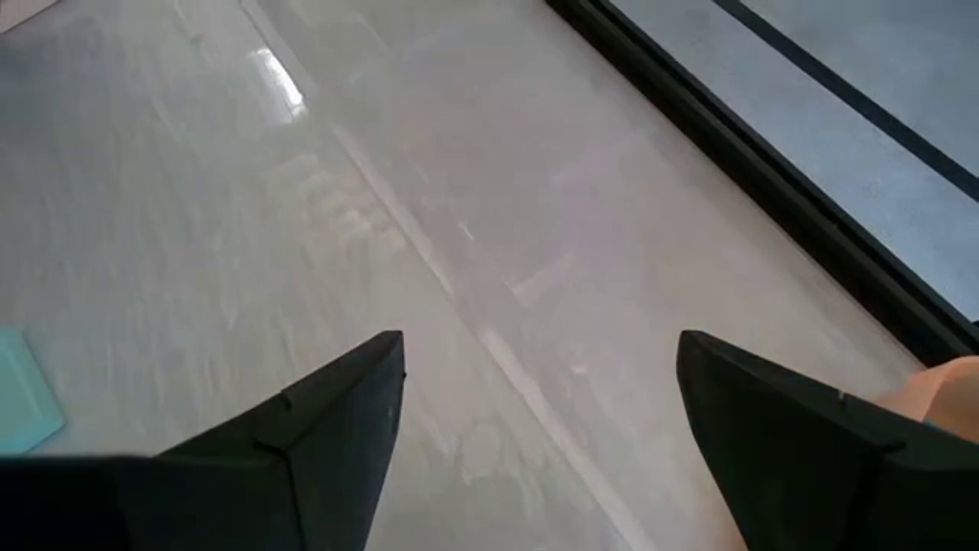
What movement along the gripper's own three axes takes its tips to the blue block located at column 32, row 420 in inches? For the jaws to reach the blue block located at column 32, row 420, they need to travel 8.8 inches left, 3.5 inches down and 3.7 inches forward.
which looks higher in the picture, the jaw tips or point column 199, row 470 The jaw tips are higher in the picture.
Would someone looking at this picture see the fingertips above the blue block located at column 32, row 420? Yes.
